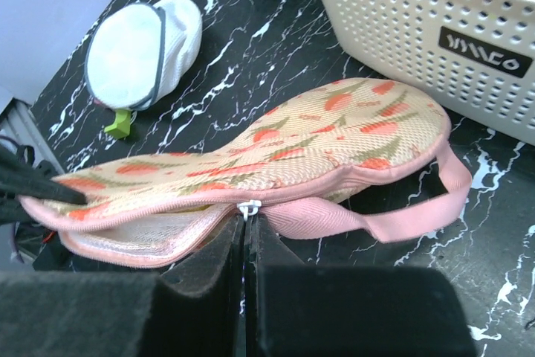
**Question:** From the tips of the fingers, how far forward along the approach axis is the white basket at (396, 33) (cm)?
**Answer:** 16.5 cm

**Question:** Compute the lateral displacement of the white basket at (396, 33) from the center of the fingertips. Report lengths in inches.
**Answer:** right: 4.5 in

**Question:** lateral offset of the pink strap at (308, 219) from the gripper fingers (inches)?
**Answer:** right: 1.2 in

